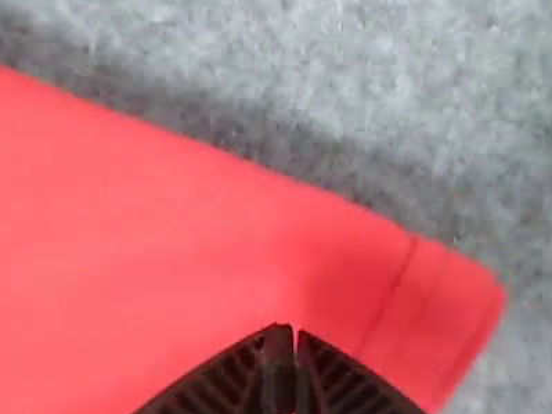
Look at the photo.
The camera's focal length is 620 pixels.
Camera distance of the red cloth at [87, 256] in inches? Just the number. 5.8
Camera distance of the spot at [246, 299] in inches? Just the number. 5.7
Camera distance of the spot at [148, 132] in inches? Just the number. 5.6
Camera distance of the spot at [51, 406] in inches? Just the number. 6.1
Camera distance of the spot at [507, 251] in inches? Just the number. 5.8
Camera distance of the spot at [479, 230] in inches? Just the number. 5.8
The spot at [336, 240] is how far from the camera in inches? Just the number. 5.5
